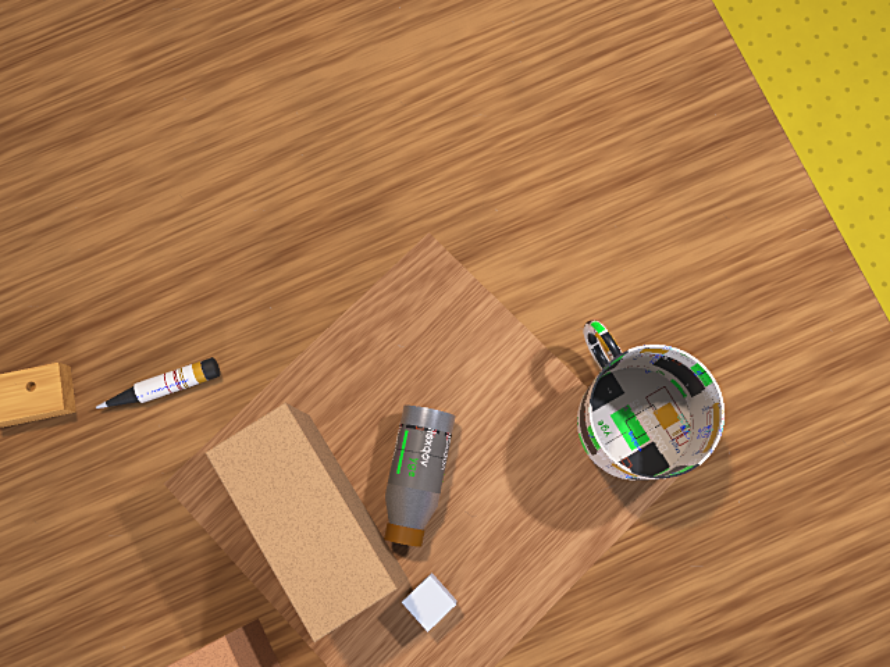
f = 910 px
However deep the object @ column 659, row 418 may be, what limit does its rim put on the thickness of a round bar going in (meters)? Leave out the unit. 0.092
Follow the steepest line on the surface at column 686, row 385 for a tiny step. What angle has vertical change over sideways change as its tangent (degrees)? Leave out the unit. 89
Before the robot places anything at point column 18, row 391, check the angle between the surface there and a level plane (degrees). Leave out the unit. 1
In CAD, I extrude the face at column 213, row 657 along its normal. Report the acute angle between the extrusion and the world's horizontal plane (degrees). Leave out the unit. 90
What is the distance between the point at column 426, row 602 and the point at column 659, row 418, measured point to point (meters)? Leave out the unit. 0.235
